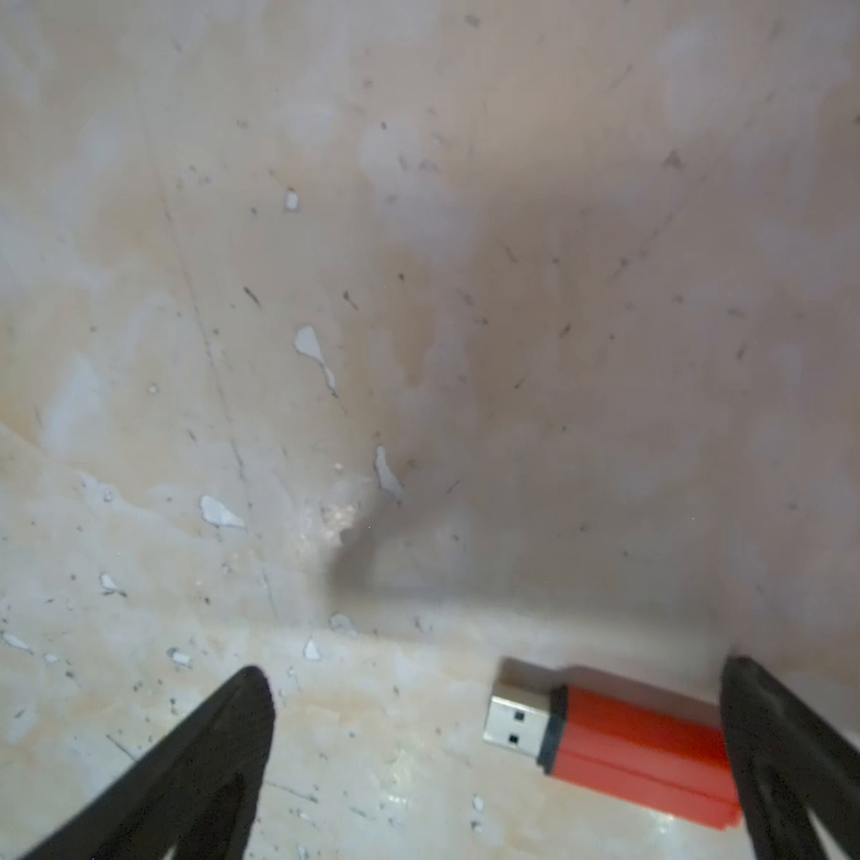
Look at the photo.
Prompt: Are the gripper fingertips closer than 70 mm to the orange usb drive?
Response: yes

